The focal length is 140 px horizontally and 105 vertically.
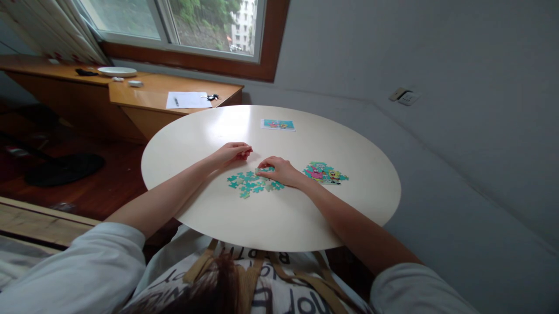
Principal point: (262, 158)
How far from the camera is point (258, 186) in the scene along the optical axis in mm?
329

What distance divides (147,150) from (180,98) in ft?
1.81

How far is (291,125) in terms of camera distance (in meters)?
0.60

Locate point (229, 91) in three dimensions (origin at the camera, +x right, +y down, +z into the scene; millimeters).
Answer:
(-222, -594, 935)

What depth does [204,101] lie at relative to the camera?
0.77m

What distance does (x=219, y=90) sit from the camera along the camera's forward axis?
93.6 centimetres

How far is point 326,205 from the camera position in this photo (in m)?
0.26

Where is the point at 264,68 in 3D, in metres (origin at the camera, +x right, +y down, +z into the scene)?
(0.013, -0.914, 1.061)

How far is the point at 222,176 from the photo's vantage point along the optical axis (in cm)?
34.0

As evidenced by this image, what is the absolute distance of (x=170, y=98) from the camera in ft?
2.43

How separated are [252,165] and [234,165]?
4.7 centimetres

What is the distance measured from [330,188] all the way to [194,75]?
1413 millimetres

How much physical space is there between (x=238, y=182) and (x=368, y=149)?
1.772 ft

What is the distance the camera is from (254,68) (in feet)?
3.46

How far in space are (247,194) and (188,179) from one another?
127 mm

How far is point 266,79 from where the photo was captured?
3.726 ft

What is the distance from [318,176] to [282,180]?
4.89 inches

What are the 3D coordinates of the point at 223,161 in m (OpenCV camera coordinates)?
(-0.088, 0.008, 0.316)
